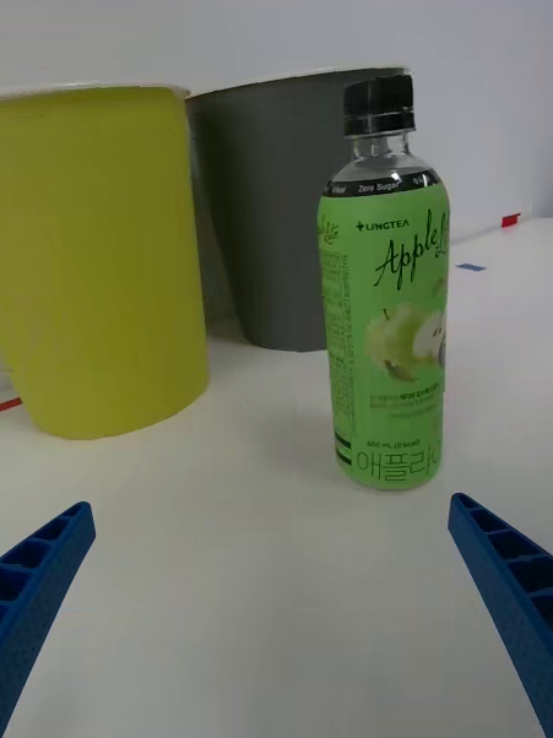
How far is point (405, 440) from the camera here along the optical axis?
257 mm

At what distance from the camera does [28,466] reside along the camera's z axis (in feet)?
1.13

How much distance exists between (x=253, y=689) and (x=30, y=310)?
0.847 feet

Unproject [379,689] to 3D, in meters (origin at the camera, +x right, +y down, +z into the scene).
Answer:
(0.037, 0.117, 0.172)

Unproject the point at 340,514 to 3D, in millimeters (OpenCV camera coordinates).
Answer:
(35, 80, 263)

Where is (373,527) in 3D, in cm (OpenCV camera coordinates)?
(5.0, 8.3, 24.9)

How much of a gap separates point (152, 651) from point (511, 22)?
864mm

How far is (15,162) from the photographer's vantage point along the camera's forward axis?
0.27 m

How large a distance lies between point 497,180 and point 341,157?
532 mm

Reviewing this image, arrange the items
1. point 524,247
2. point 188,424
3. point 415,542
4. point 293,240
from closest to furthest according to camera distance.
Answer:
point 415,542 → point 188,424 → point 293,240 → point 524,247

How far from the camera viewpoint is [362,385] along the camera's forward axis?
24.8 cm

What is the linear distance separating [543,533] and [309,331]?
27.3 centimetres

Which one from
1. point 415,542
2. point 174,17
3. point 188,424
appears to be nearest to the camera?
point 415,542

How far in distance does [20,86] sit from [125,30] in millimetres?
109

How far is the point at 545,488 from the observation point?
0.843 ft

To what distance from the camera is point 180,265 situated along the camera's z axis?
0.36 meters

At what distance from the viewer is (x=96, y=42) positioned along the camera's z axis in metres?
0.43

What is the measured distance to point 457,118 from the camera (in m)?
0.69

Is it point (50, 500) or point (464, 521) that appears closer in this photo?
point (464, 521)

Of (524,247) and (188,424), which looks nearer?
(188,424)

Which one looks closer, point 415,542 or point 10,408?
point 415,542

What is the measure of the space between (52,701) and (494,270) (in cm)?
63.9

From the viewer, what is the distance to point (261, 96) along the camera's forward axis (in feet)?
1.17
